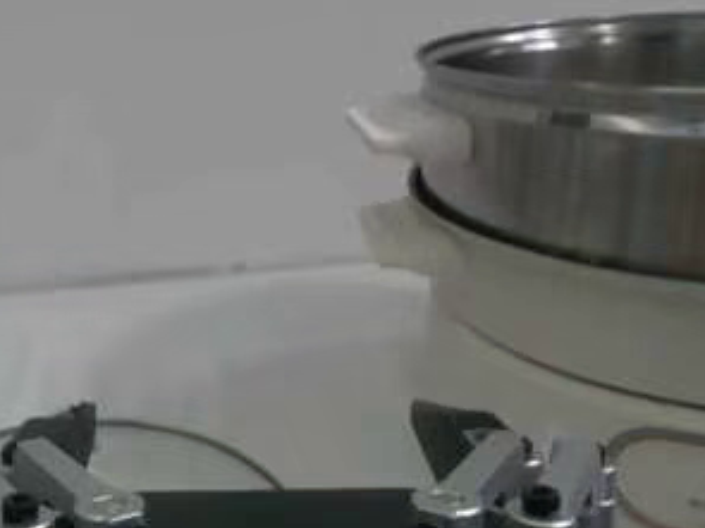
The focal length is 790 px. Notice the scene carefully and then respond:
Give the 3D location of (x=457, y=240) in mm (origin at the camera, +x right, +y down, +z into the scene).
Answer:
(48, -12, 388)

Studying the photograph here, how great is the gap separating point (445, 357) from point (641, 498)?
0.115 m

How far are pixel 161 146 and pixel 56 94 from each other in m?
0.101

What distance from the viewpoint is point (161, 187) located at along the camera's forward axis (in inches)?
26.90

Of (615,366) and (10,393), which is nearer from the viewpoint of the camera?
(615,366)

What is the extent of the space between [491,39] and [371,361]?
23.4 cm

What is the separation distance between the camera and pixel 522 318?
1.227ft

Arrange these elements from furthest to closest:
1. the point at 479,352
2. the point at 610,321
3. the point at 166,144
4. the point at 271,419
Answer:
the point at 166,144, the point at 271,419, the point at 479,352, the point at 610,321

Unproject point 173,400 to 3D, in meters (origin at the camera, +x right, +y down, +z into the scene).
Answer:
(-0.122, 0.092, 0.521)

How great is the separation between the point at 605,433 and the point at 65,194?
19.22 inches

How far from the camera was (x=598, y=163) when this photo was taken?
32.3cm

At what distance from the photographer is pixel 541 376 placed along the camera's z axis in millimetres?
379

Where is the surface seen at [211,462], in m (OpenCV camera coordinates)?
(-0.083, 0.115, 0.452)

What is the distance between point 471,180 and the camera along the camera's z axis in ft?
1.230

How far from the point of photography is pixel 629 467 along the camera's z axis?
365mm

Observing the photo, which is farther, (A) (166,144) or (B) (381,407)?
(A) (166,144)

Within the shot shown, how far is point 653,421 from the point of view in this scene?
1.166 ft

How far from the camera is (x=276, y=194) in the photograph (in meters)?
0.709

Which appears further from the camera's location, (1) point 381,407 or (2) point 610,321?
(1) point 381,407

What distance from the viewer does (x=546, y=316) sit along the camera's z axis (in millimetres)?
364

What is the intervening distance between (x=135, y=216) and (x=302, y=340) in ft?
0.663

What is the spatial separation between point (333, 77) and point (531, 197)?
1.217 ft

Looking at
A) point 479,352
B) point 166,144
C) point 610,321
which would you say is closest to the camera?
point 610,321
